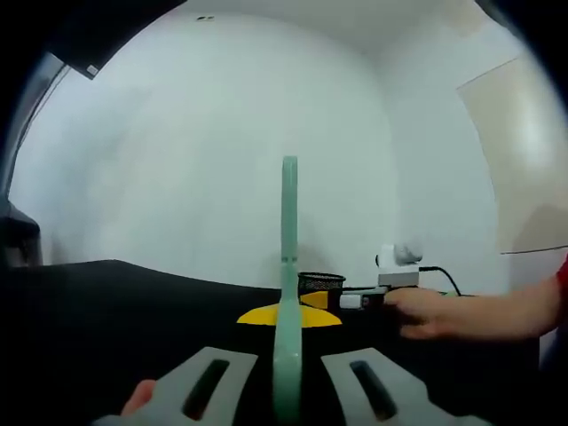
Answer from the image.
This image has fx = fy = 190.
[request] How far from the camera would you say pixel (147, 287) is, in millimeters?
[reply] approximately 306 mm
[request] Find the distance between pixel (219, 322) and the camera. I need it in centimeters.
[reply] approximately 25.3 cm
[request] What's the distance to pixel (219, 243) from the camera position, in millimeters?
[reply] approximately 561 mm
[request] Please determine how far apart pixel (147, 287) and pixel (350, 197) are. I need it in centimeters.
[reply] approximately 74.8 cm
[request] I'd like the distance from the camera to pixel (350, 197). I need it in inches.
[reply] approximately 29.1 in
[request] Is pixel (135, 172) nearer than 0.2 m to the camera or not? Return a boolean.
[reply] false
